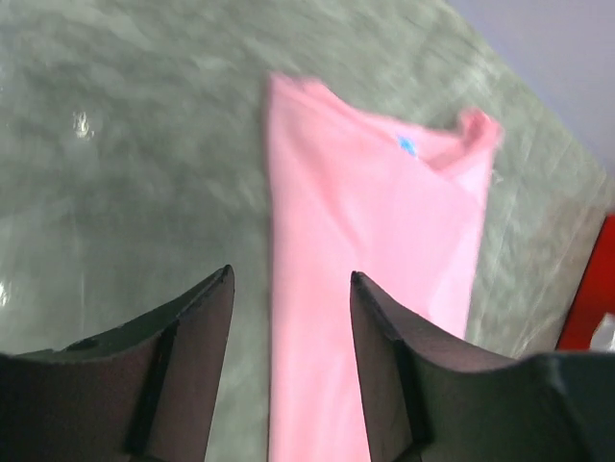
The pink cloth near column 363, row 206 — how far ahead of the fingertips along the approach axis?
About 12 cm.
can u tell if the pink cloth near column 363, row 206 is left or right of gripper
right
